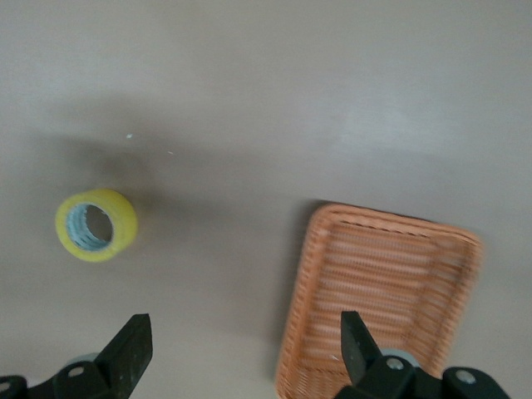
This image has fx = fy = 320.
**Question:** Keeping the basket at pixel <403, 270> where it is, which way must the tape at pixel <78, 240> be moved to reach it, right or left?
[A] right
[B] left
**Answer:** [A] right

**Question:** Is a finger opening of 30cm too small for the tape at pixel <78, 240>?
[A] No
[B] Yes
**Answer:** [A] No

